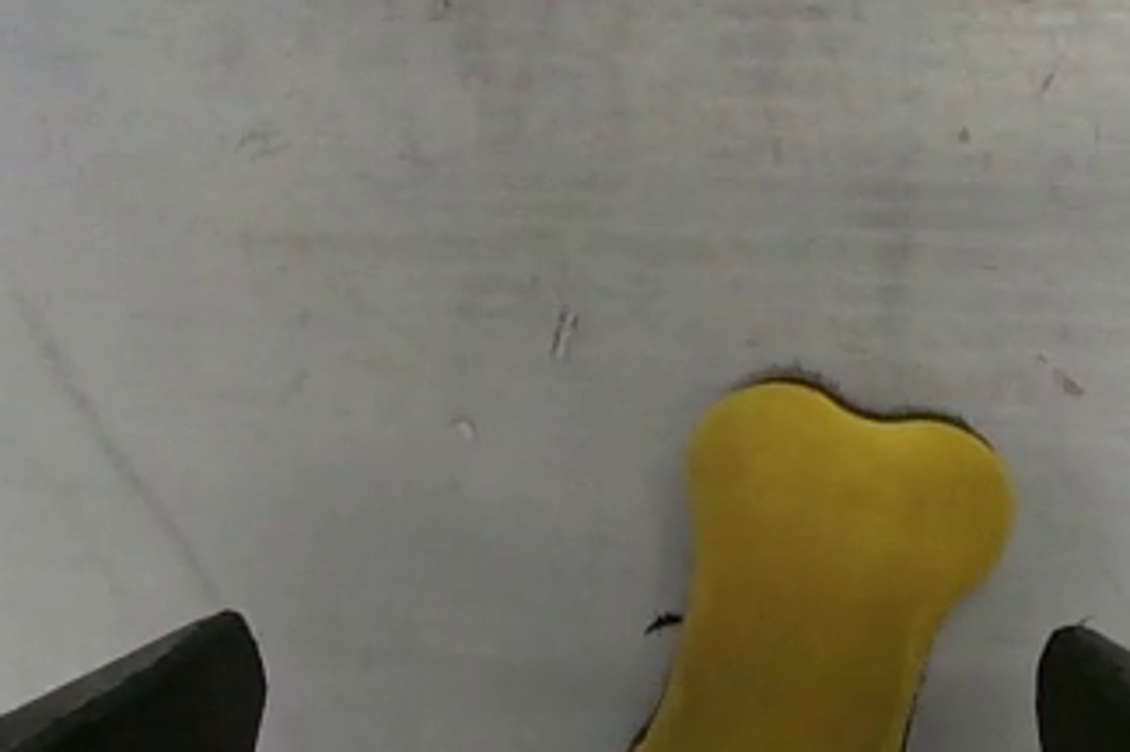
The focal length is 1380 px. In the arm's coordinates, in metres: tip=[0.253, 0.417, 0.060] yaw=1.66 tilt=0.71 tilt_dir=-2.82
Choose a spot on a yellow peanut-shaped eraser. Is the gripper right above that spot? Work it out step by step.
Yellow peanut-shaped eraser: pixel (809, 666)
Going straight down, the gripper lands at: (690, 607)
Offset right in the image ≈ 0.015 m
Offset up in the image ≈ -0.006 m
Image right, in the arm's axes = (cos(yaw), sin(yaw)) = (cos(1.66), sin(1.66)) = (-0.089, 0.996)
Image up, in the arm's axes = (-sin(yaw), cos(yaw)) = (-0.996, -0.089)
Move = offset right · image right + offset up · image up = 0.015 · (-0.089, 0.996) + (-0.006) · (-0.996, -0.089) = (0.005, 0.015) m
Goal = tip + move = (0.253, 0.417) + (0.005, 0.015) = (0.258, 0.432) m
Distance to move = √(0.005² + 0.015²) = 0.016 m
Lined up (within 0.02 m)? 0.016 < 0.02, so yes
